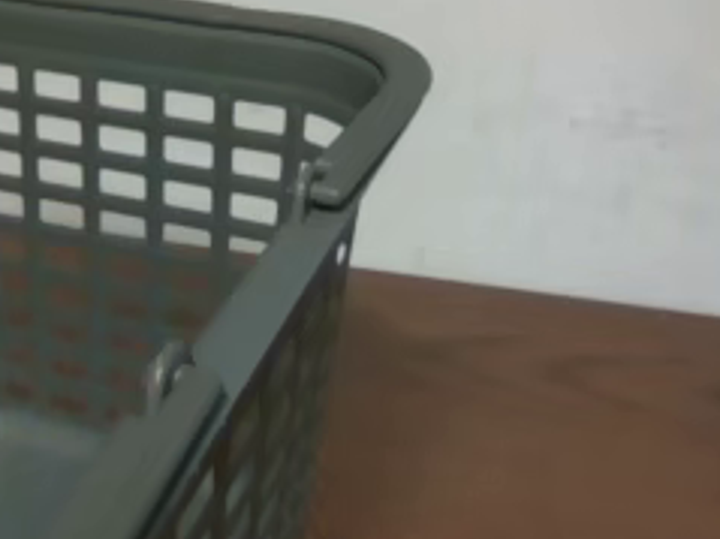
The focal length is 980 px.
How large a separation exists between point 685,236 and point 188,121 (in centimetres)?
44.1

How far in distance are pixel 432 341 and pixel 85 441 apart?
10.53 inches

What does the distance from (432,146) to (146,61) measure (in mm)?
342

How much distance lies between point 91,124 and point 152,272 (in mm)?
82

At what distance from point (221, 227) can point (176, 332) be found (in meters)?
0.075

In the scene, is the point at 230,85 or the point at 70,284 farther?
the point at 70,284

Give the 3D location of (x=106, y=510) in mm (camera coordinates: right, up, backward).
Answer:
(-48, -45, -184)

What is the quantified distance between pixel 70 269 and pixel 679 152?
440 millimetres

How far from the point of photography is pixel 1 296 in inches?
20.86

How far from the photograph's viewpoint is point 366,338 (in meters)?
0.718

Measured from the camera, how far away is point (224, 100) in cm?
43.2

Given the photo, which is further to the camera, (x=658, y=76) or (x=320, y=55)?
(x=658, y=76)

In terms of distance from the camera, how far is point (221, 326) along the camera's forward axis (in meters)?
0.239

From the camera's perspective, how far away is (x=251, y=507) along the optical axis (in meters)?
0.331

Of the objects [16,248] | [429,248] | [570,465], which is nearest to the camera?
[16,248]

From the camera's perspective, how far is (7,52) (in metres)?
0.446

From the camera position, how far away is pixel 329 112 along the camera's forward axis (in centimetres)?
41.1

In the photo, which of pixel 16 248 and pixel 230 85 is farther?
pixel 16 248

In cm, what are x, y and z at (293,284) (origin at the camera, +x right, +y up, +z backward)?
(-1.8, -0.4, -25.6)

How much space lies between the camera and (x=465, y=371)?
2.261 feet

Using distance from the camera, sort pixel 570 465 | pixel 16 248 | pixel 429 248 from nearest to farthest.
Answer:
pixel 16 248, pixel 570 465, pixel 429 248

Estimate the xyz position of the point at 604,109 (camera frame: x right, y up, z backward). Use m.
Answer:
(0.173, 0.115, -0.708)

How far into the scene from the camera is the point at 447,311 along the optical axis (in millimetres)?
752
